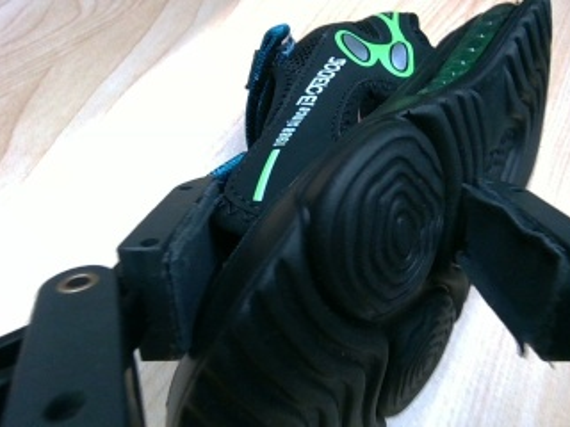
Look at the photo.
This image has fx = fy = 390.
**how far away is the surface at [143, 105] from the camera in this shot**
17.3 cm.

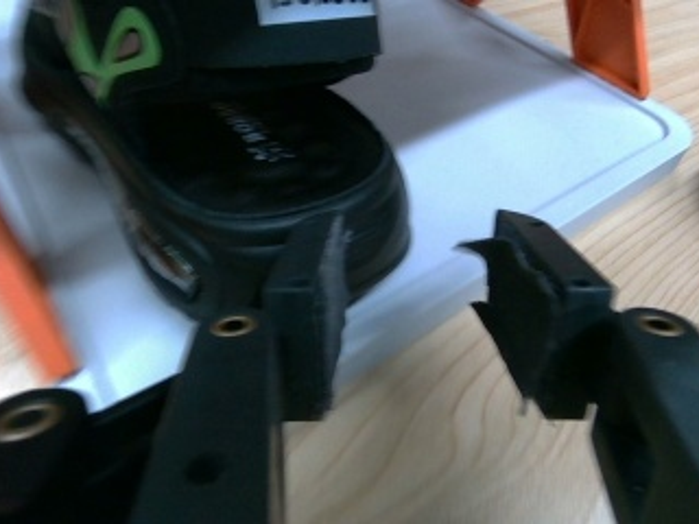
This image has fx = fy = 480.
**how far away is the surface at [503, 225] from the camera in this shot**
10.2 cm.

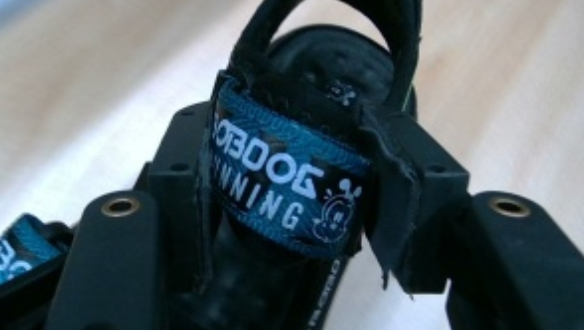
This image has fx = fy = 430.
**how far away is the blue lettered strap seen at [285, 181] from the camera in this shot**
9.1 cm.

